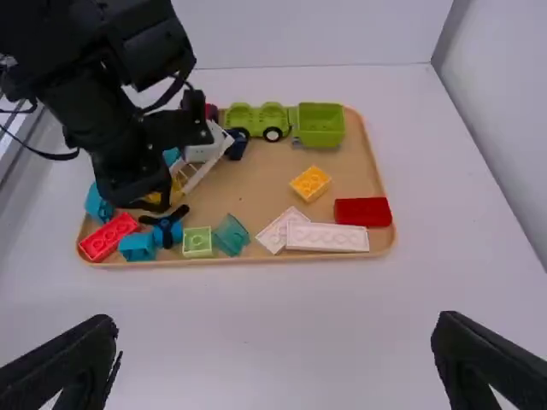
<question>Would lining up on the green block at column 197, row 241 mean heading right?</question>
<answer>Nope</answer>
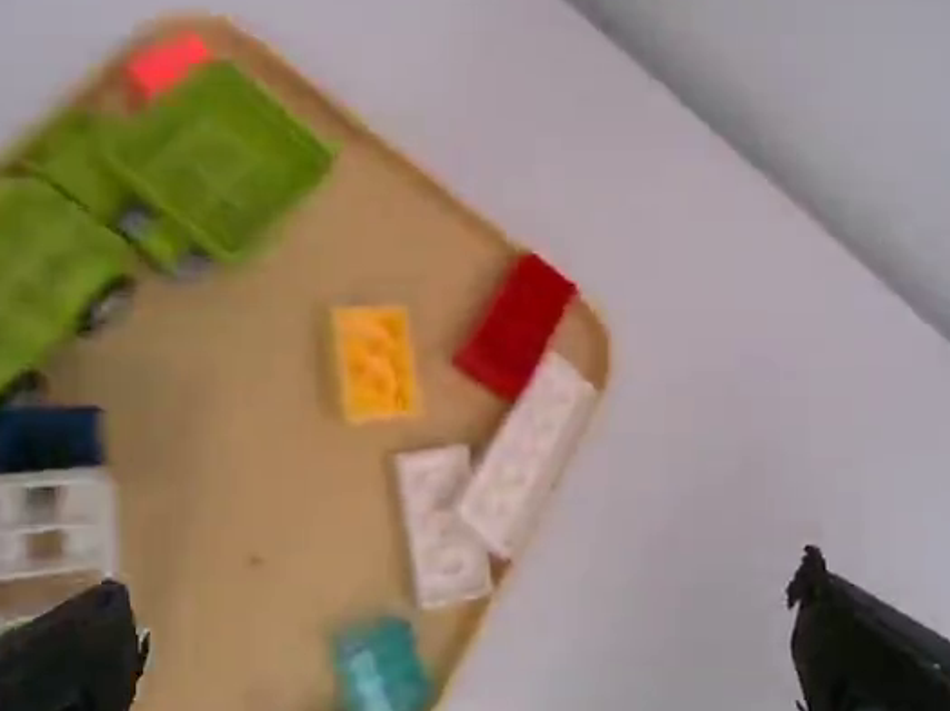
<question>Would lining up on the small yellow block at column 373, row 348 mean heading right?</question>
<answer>Nope</answer>
